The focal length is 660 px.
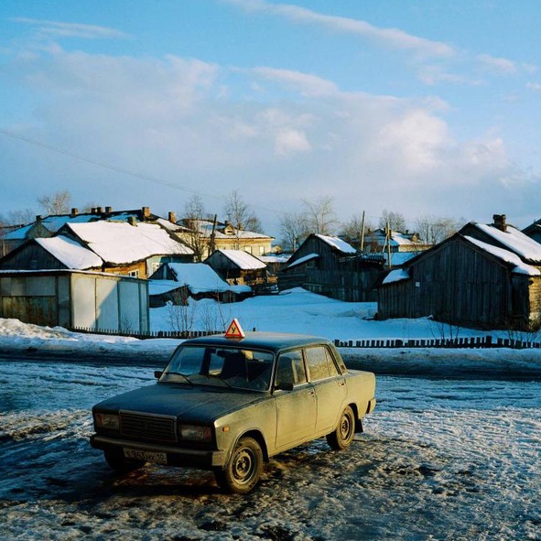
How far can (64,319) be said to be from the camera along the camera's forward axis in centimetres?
2757

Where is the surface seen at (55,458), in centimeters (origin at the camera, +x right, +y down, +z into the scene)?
(-285, 249, 865)

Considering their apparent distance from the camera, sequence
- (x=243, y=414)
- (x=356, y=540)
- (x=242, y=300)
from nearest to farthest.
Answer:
(x=356, y=540) < (x=243, y=414) < (x=242, y=300)

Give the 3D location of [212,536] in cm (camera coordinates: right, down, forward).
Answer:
(-53, 243, 594)

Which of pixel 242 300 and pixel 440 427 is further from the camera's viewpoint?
pixel 242 300

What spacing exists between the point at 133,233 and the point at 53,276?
117ft

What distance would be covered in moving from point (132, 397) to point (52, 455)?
2.09 m

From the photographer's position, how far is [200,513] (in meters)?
6.53

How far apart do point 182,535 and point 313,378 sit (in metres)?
3.06

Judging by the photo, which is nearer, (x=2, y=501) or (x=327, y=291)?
(x=2, y=501)

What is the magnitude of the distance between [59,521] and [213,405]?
190cm

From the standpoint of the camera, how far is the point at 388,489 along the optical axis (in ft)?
24.2

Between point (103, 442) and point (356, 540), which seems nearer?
point (356, 540)

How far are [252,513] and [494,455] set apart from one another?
3.81 m

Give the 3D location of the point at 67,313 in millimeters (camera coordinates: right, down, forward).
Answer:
(-8509, 1809, 27497)

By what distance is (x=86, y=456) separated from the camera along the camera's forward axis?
8.71 m

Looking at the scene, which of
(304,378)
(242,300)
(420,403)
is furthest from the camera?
(242,300)

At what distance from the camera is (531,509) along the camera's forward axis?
6686mm

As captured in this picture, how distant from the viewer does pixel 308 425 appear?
26.7 feet

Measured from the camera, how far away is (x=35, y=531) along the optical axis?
6.02 m

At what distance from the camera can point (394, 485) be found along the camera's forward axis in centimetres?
749

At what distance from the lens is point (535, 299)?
3316 centimetres

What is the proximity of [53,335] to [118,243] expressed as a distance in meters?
34.8
